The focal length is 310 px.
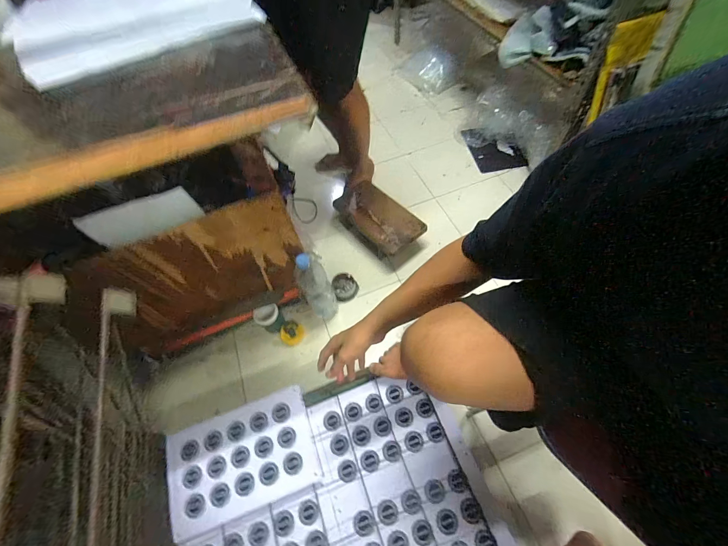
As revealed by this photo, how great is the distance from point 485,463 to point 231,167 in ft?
3.024

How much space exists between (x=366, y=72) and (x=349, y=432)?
1818mm

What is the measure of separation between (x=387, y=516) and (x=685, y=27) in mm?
1339

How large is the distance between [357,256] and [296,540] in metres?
0.811

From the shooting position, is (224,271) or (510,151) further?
(510,151)

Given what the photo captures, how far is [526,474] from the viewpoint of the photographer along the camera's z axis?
2.574 feet

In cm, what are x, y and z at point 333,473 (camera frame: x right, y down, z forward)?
(-7.0, 45.6, 70.5)

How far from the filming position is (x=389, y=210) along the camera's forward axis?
3.748ft

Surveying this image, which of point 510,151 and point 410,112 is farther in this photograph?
point 410,112

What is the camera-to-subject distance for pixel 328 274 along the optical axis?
3.549 ft

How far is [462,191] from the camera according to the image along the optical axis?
1333 millimetres

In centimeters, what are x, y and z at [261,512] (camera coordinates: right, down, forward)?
(-22.2, 52.2, 67.6)

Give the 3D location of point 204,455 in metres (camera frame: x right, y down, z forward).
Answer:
(-0.364, 0.418, 0.711)

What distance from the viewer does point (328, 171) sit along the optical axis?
140.9cm

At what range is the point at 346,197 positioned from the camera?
1.228 meters

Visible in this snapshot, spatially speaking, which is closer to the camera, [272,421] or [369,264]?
[272,421]

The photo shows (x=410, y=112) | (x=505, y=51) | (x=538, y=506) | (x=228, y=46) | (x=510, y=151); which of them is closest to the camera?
(x=228, y=46)

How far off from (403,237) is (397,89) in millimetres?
1113

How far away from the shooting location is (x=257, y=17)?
481 millimetres

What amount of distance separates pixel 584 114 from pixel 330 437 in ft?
4.045

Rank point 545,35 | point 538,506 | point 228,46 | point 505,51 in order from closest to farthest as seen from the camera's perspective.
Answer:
point 228,46, point 538,506, point 545,35, point 505,51

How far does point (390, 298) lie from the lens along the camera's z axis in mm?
501

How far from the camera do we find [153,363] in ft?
3.285
